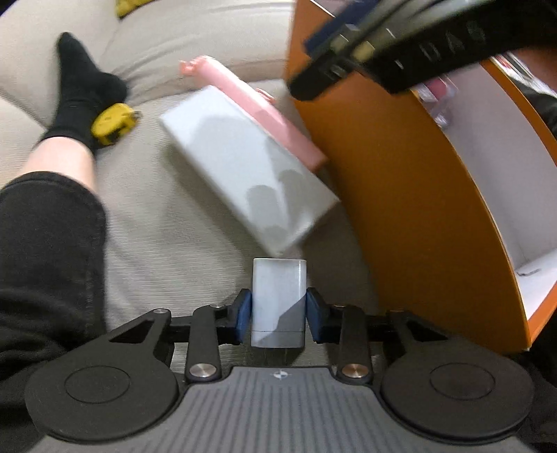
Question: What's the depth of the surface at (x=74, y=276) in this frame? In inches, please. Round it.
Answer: 5 in

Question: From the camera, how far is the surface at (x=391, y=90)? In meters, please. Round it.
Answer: 0.08 m

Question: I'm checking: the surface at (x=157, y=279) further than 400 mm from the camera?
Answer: no

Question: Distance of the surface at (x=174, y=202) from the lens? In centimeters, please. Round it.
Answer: 21 cm

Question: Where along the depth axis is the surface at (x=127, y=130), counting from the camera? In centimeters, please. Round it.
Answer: 24 cm

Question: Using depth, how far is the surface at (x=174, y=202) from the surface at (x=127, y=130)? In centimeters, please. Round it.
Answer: 13 cm

